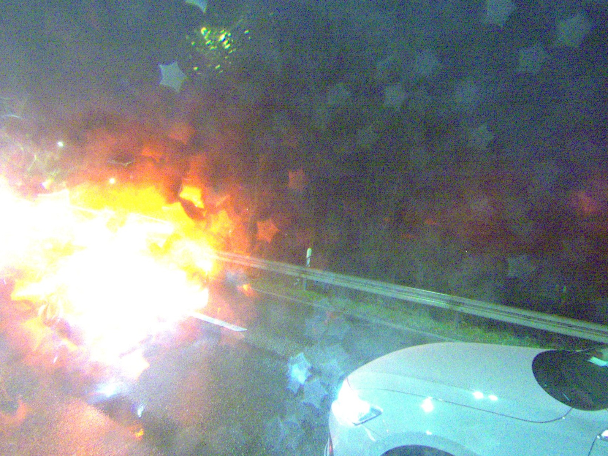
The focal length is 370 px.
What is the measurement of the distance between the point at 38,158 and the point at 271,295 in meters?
34.3

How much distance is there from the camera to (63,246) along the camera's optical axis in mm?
4677

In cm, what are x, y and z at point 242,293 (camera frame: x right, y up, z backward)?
(-153, -158, -946)

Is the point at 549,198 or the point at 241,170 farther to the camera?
the point at 549,198

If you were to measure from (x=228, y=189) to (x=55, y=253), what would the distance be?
41.2 feet

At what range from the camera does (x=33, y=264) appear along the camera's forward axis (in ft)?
16.4

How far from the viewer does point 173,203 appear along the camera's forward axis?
781 inches

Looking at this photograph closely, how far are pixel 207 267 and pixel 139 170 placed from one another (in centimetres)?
2025

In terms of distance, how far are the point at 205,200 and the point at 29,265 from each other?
15.6 m

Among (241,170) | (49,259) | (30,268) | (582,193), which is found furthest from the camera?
(241,170)

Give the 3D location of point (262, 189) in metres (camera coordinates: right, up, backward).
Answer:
(-1.98, 1.76, -18.17)

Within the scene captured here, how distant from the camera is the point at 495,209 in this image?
12.2 metres

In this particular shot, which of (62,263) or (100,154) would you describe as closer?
(62,263)

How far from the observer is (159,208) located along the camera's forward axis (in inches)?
844

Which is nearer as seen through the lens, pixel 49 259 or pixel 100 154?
pixel 49 259

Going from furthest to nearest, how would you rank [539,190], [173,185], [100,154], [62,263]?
1. [100,154]
2. [539,190]
3. [173,185]
4. [62,263]

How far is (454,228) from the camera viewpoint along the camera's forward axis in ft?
48.6

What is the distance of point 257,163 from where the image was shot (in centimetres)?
1610

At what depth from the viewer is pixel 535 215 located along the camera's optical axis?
24314 mm

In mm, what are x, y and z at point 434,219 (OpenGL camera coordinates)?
(5040, 318, -14193)

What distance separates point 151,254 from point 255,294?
5799 mm

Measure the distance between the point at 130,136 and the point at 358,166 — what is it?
2841 centimetres

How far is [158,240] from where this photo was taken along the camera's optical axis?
16.5 feet
